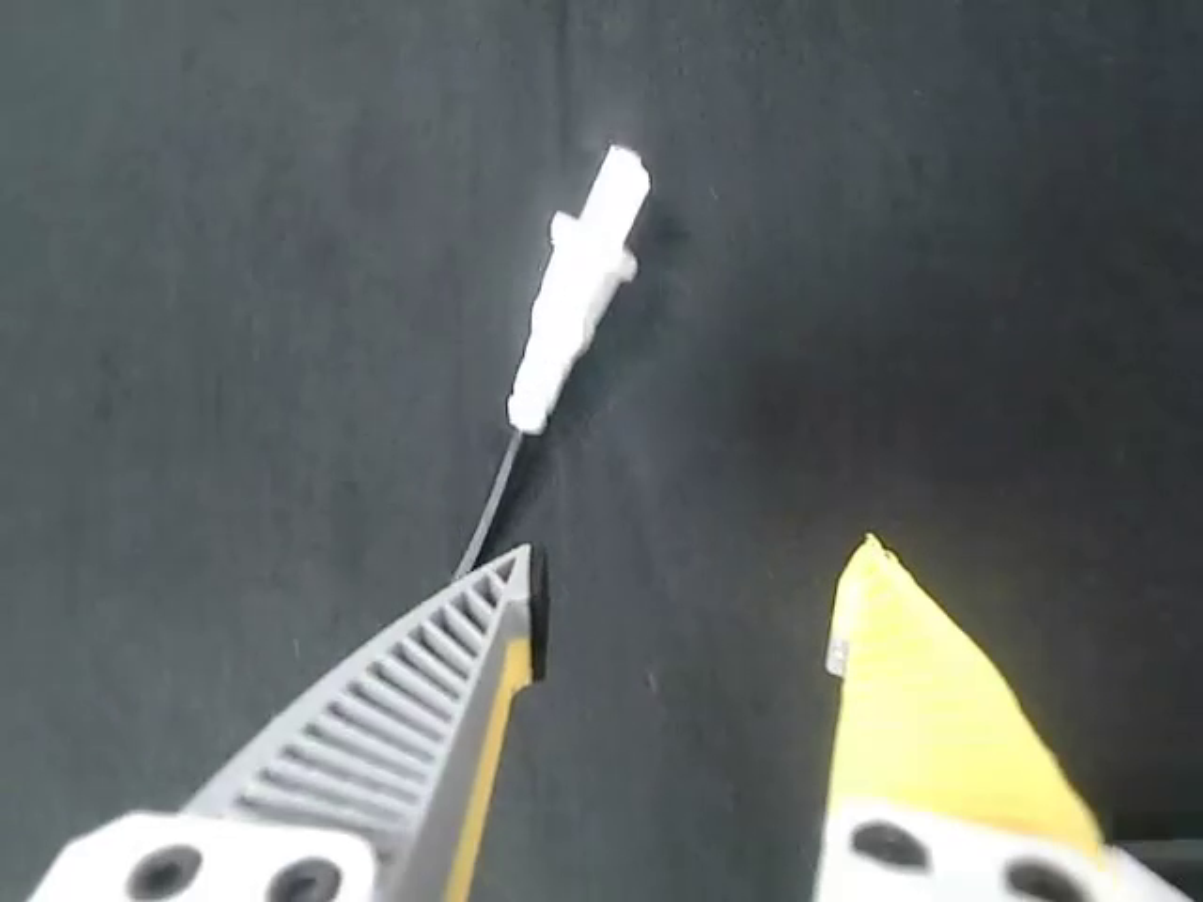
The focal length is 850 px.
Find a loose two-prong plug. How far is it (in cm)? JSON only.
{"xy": [574, 292], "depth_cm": 15.5}
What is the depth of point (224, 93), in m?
0.176
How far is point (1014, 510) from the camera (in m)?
0.163
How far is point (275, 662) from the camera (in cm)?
18.6
